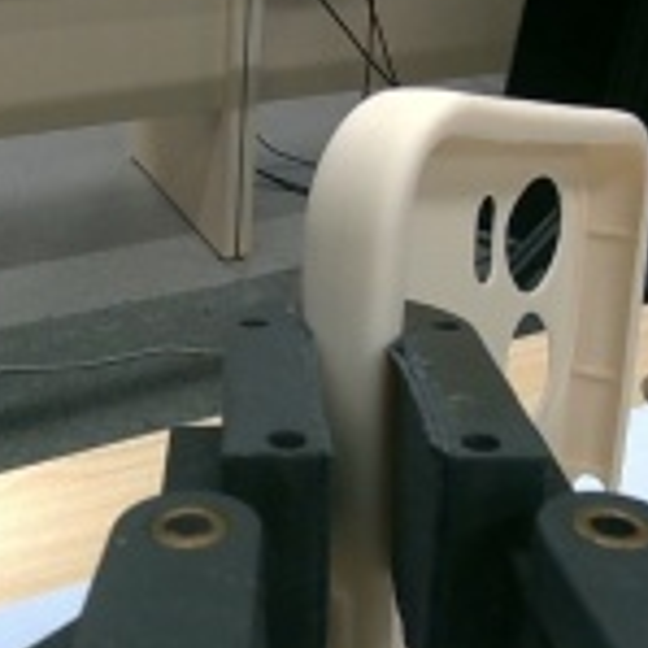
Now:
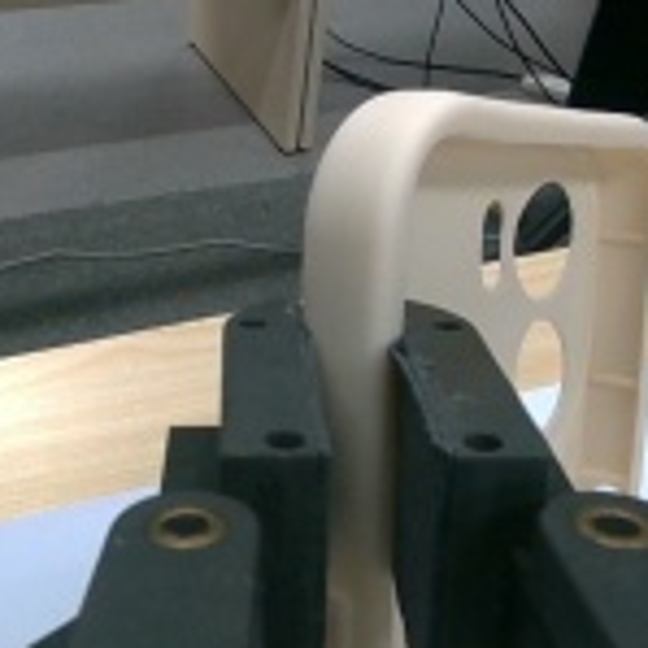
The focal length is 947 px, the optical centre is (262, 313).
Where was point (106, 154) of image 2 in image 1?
[55, 269]
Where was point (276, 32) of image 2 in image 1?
[210, 149]
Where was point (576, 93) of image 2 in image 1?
hidden
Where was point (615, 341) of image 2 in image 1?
moved
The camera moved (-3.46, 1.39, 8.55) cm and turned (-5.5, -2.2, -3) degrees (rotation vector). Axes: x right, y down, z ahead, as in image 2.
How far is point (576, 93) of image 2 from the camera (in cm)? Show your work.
Match in image 1: hidden, so can't triangulate
Depth ≈ 149.0 cm
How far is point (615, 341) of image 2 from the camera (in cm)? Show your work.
Match in image 1: it moved, so can't triangulate
Depth ≈ 18.6 cm
